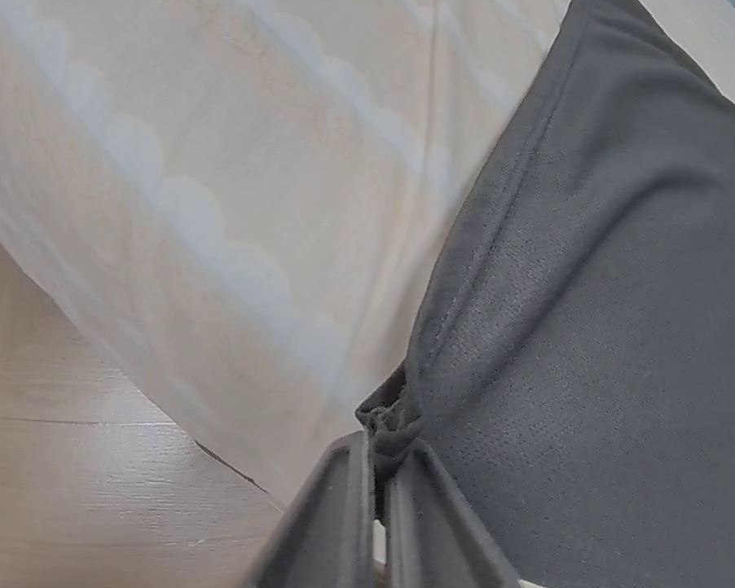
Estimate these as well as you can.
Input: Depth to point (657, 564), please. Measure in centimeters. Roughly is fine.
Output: It's 14 centimeters away.
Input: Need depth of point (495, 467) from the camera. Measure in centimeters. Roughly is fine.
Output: Estimated at 13 centimeters.
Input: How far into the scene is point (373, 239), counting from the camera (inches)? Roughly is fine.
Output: About 5 inches from the camera.
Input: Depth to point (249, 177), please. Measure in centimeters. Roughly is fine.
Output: 13 centimeters.
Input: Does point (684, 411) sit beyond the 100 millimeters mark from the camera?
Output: Yes.
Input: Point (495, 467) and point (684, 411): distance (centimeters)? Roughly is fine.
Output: Roughly 11 centimeters in a straight line.
